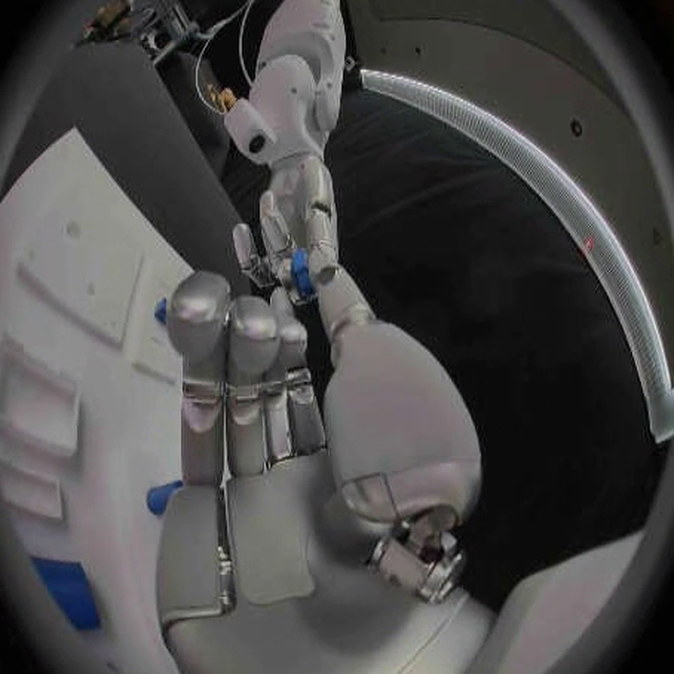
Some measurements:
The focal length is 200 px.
Depth to the spot at pixel (162, 394), please. Tell me briefly.
It's 5.7 in away.
The spot at pixel (177, 220) is how far from the spot at pixel (355, 229)? Tell me briefly.
Around 32.8 in.
Give the 3D distance separating the spot at pixel (340, 205) and the spot at pixel (153, 343). Tell me briefly.
Around 42.0 in.
Which is closer: the spot at pixel (397, 187), the spot at pixel (174, 417)? Tell me briefly.
It looks like the spot at pixel (174, 417) is nearer.
distance camera the spot at pixel (355, 229)
Tell me briefly.
Its depth is about 37.1 in.
Please report the distance between the lens and the spot at pixel (340, 205). Tell me briefly.
Roughly 39.8 in from the viewpoint.
